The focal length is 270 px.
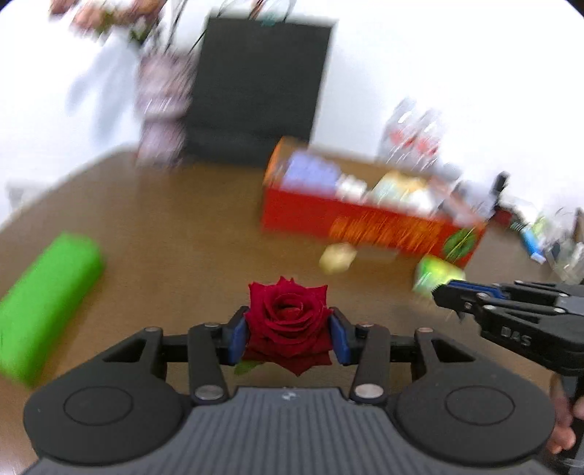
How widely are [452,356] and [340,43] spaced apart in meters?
0.636

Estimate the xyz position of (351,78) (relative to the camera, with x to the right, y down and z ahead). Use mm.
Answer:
(138, -379, 525)

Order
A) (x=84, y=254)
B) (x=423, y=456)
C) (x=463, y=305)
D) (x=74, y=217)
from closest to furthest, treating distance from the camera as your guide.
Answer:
(x=423, y=456) → (x=463, y=305) → (x=84, y=254) → (x=74, y=217)

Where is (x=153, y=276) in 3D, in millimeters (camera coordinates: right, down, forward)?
(-136, 30, 247)

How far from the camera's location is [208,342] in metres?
0.087

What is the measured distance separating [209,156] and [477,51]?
71.5cm

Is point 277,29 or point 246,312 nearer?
point 246,312

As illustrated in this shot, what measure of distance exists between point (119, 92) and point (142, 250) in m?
0.572

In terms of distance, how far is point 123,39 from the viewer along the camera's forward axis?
457mm

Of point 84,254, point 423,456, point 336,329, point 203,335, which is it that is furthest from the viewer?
point 84,254

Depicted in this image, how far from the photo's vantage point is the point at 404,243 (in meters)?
0.350

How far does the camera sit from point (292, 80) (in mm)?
442

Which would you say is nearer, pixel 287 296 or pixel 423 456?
pixel 423 456

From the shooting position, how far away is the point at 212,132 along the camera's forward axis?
49.7 centimetres

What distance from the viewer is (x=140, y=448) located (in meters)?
0.036

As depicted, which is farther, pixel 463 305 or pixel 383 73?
pixel 383 73

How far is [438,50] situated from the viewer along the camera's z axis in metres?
0.456

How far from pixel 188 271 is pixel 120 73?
643 millimetres

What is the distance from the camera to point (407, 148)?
55.6 cm

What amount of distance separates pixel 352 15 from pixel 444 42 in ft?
0.760

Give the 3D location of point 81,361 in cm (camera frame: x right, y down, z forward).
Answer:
(-16.2, 8.9, 15.1)

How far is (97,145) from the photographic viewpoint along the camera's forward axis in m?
0.612

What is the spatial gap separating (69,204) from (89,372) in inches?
16.00
